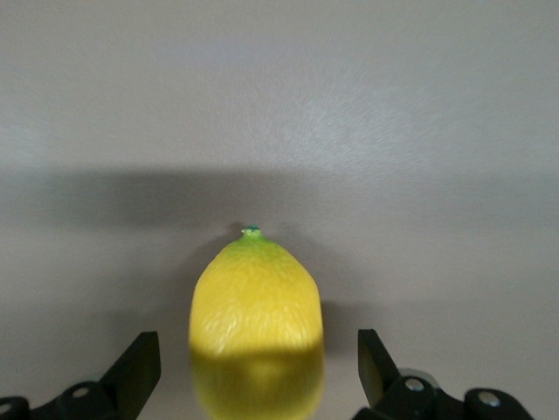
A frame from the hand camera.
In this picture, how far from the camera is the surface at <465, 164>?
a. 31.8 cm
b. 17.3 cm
b. 17.3 cm
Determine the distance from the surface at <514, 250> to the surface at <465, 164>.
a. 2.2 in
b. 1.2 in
a. 2.2 in
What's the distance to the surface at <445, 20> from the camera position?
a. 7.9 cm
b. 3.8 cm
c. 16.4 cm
c. 16.4 cm
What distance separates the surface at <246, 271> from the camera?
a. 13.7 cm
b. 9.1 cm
a. 13.7 cm
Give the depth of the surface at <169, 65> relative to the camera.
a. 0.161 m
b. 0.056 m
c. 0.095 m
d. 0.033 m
a. 0.161 m
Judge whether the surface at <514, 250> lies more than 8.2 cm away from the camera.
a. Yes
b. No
a. Yes
